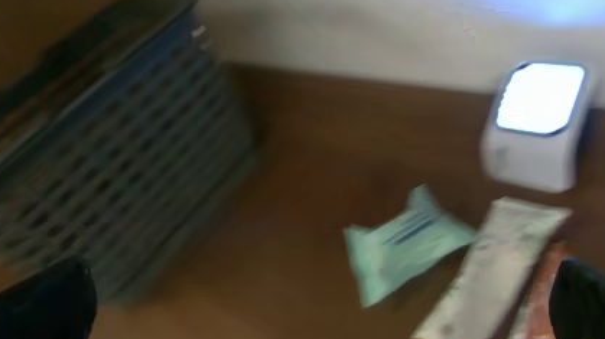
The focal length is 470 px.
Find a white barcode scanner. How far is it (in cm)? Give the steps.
Location: (537, 127)
Endpoints: (524, 186), (551, 62)
Span in the image = √((551 - 524)² + (186 - 62)²) = 127 px
Physical span ≈ 14.0 cm
Distance = focal length × physical span / span in the image = 470 × 14.0 / 127 = 51.8 cm
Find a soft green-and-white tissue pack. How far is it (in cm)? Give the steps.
Location: (397, 248)
Endpoints: (354, 270), (445, 212)
Span in the image = √((445 - 354)² + (270 - 212)²) = 108 px
Physical span ≈ 11.5 cm
Distance = focal length × physical span / span in the image = 470 × 11.5 / 108 = 50.0 cm
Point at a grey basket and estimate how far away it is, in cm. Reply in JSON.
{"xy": [88, 168], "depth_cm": 55.6}
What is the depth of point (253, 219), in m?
0.666
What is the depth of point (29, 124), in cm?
73.8
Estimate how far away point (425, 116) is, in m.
0.675
